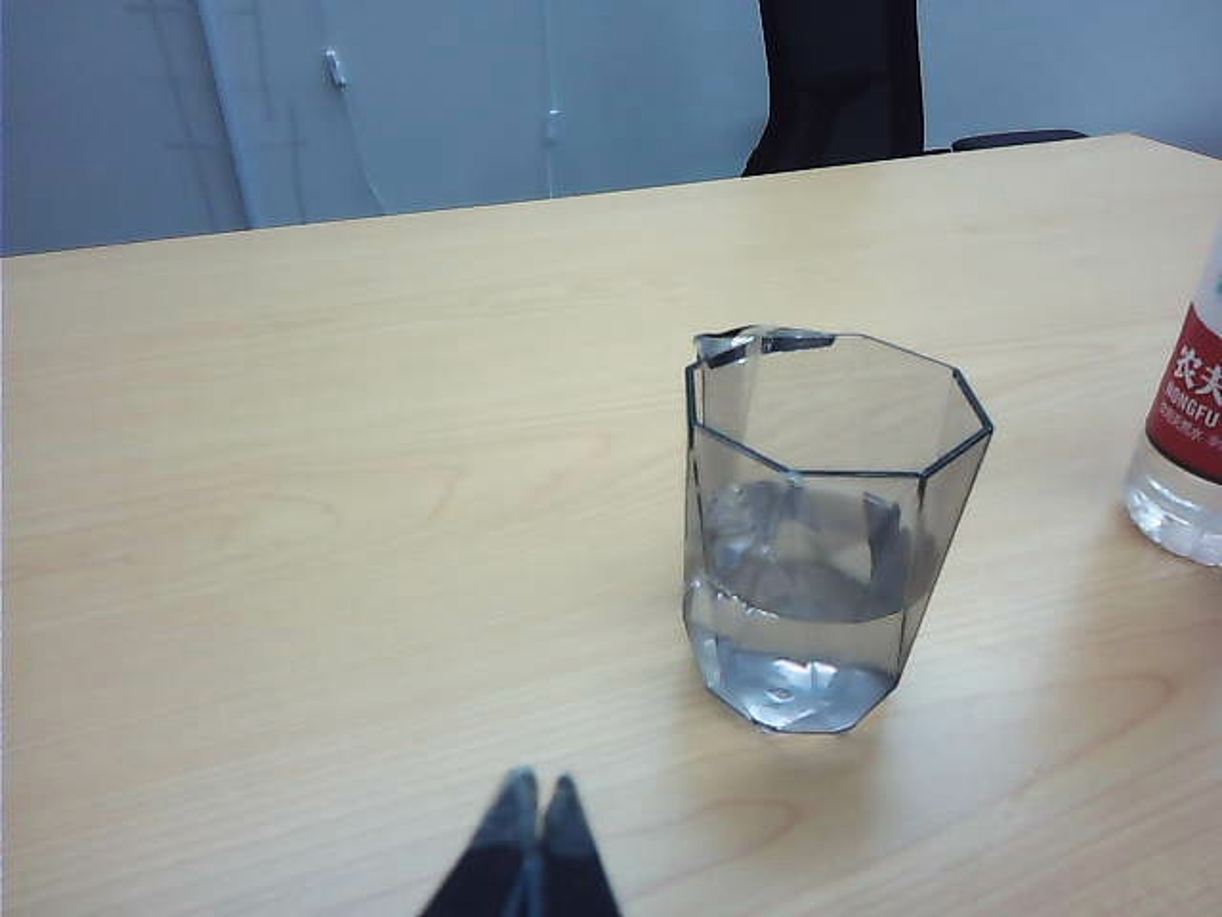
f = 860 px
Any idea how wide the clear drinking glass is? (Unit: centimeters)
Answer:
7.0 centimeters.
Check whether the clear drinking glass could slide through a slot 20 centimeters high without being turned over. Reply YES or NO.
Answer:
YES.
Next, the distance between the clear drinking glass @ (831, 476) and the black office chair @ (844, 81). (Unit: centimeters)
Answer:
136.1 centimeters.
